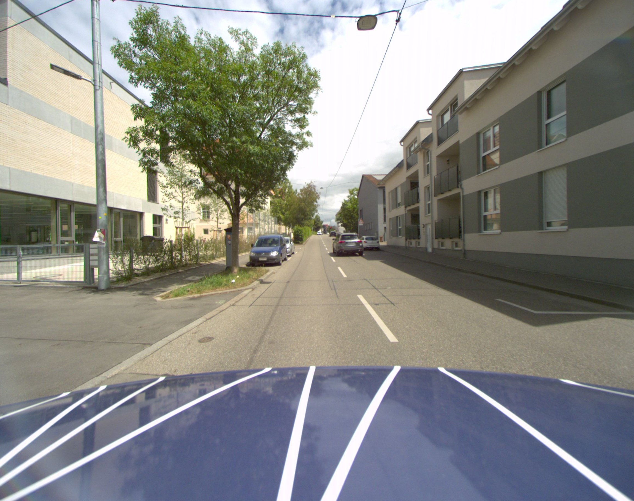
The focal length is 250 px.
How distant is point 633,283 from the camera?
6.54 metres

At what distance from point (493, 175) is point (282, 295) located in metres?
10.9

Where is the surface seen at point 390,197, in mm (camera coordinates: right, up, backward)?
(8097, 5966, -27813)

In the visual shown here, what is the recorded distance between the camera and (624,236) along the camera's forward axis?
665cm

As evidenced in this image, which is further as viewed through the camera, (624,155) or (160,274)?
(160,274)

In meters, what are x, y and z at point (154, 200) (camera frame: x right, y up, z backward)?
(-13.13, 4.00, -19.85)

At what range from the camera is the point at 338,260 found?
1683 cm

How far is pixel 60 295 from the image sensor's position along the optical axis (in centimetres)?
733

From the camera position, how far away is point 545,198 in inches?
355

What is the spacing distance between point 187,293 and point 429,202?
56.3ft

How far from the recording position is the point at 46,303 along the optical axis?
656cm

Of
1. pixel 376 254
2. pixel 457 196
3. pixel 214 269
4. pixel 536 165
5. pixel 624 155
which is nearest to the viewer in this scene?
pixel 624 155

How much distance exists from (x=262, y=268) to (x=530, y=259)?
12080 millimetres

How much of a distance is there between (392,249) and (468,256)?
35.0 ft

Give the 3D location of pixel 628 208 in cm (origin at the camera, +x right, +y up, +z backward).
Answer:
(799, 109, -654)

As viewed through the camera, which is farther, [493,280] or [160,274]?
[160,274]

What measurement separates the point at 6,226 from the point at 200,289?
31.8 m

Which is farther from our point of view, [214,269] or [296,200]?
[296,200]

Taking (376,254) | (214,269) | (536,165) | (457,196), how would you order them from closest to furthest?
(536,165) < (214,269) < (457,196) < (376,254)

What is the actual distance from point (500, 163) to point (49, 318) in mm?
15478

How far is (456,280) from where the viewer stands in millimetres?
9507

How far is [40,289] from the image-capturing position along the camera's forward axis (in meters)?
8.18

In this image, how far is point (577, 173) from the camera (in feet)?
25.4
